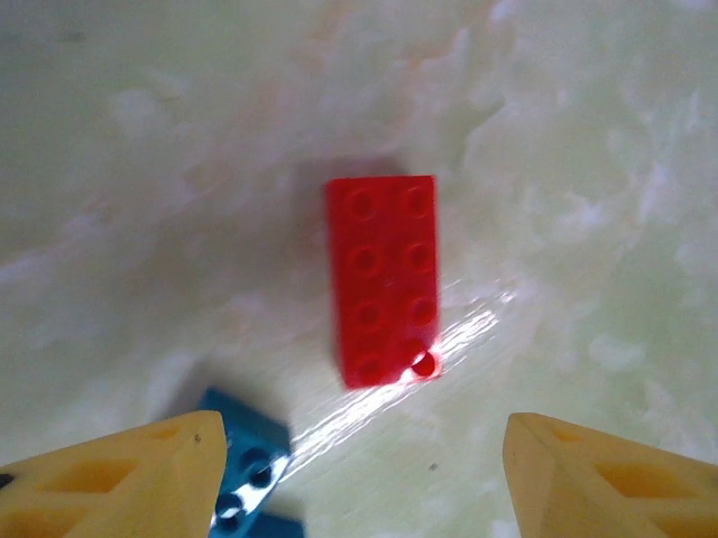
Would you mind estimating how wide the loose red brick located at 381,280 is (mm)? The loose red brick located at 381,280: about 32 mm.
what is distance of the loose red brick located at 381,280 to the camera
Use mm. That's 131 mm.
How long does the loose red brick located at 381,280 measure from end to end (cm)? 6 cm end to end.
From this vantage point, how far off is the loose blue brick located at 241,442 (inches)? Looks like 5 in.
